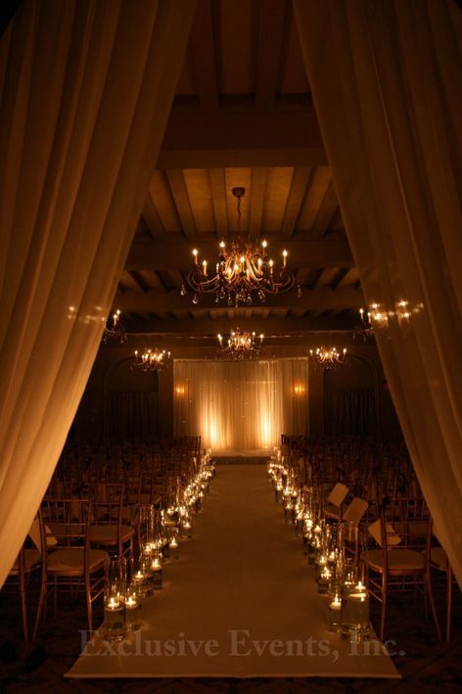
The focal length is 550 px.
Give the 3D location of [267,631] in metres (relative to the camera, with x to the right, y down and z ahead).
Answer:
(0.27, 2.06, 3.96)

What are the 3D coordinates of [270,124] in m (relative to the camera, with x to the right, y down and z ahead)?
(0.30, -1.70, 4.18)

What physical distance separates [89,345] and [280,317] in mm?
13320

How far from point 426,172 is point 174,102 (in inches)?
108

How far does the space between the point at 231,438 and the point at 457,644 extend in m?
16.2

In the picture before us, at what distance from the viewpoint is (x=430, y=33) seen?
6.67 feet

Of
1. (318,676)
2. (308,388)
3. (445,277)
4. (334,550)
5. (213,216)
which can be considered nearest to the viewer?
(445,277)

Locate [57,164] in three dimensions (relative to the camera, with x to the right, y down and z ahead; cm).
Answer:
(-63, -66, 200)

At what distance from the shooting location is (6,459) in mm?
1898

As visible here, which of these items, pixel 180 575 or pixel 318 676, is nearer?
pixel 318 676

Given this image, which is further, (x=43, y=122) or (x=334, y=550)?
(x=334, y=550)

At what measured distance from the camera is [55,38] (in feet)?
6.64

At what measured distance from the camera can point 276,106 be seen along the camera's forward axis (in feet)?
13.6

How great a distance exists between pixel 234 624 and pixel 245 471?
35.7 ft

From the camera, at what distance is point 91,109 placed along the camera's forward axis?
80.8 inches

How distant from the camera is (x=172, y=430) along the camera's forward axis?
64.6 ft

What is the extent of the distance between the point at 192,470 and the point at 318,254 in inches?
184

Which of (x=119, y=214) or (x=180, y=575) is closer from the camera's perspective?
(x=119, y=214)

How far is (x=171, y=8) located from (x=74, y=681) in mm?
3713

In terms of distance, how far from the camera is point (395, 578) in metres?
5.25

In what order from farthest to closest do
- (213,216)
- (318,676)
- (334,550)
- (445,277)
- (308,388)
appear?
(308,388) > (213,216) > (334,550) > (318,676) > (445,277)

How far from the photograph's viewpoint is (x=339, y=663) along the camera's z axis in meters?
3.50

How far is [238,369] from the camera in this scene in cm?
1986
